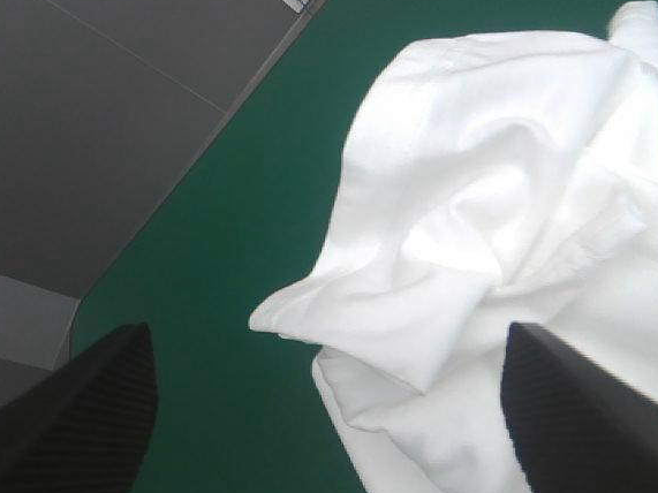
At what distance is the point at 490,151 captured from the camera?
0.23 meters

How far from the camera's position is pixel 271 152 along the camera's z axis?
44.6 centimetres

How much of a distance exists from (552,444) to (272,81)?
0.44 m

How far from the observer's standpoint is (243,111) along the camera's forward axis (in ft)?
1.68

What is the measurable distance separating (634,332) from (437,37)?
23.1cm

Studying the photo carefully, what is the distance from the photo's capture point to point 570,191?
21.4 cm

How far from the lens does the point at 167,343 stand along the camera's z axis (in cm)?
44.1

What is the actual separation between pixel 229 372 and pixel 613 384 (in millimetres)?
306

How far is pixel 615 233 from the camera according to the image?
19.7cm

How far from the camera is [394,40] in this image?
38.8 centimetres

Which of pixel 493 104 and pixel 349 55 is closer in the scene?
pixel 493 104

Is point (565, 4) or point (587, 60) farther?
point (565, 4)

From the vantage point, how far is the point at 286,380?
1.092ft

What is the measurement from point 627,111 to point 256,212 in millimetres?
274

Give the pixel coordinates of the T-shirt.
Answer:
(492, 242)

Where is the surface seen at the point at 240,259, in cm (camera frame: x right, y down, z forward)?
(-6.5, 1.0, 41.7)

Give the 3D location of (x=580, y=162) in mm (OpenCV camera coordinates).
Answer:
(93, -31, 213)

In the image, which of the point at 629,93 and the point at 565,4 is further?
the point at 565,4
